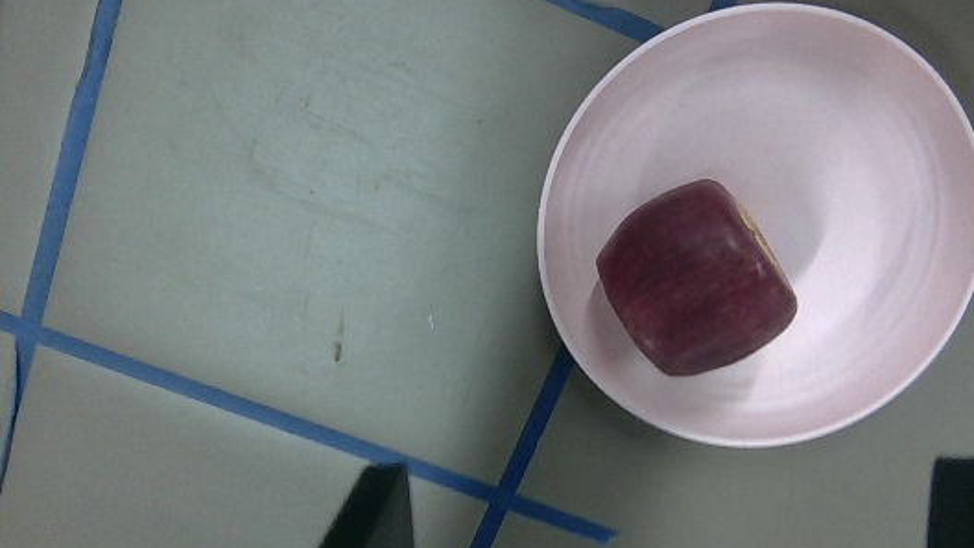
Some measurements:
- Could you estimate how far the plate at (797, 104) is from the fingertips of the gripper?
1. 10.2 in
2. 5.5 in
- 1. 10.2 in
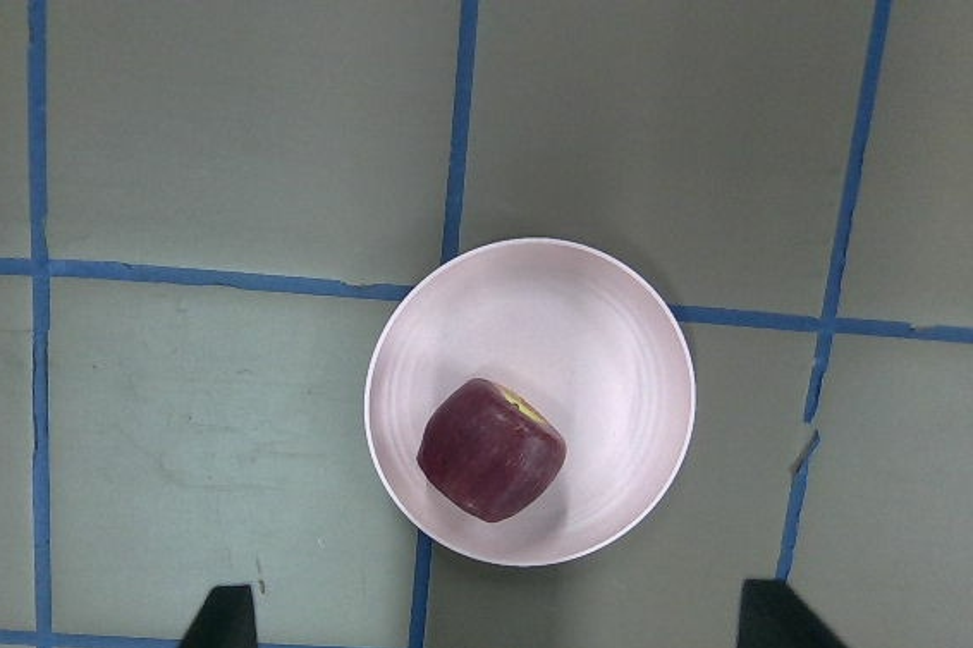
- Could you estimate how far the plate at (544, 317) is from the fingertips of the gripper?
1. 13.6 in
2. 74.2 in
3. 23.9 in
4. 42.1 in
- 1. 13.6 in
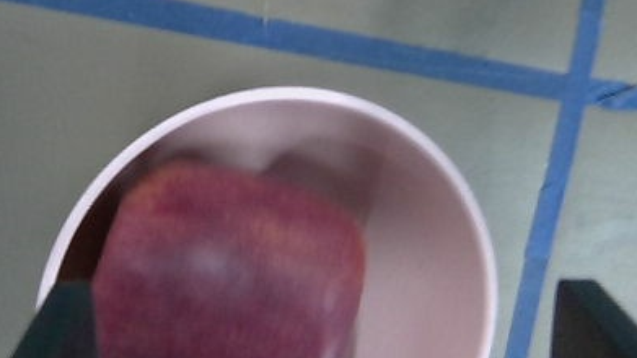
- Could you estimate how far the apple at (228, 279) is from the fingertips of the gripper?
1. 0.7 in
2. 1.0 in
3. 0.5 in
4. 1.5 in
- 4. 1.5 in
